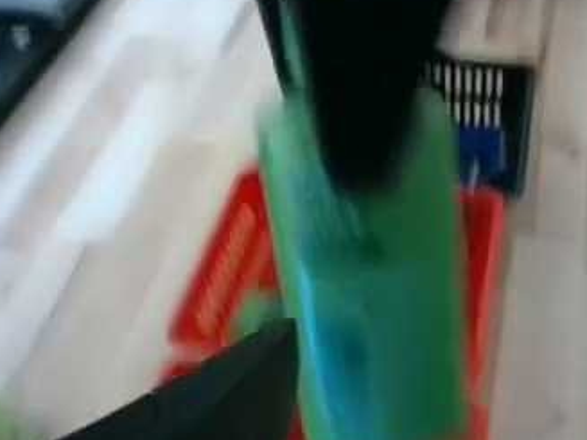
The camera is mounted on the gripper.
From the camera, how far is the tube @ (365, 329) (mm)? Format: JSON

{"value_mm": 118}

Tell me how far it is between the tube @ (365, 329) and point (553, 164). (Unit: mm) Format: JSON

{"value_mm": 300}

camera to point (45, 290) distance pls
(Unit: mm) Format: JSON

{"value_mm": 405}

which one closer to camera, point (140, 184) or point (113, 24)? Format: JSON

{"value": "point (140, 184)"}

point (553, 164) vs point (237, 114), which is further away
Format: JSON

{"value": "point (237, 114)"}

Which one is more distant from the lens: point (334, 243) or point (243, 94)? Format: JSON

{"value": "point (243, 94)"}

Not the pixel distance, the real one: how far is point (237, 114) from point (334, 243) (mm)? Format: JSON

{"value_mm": 362}

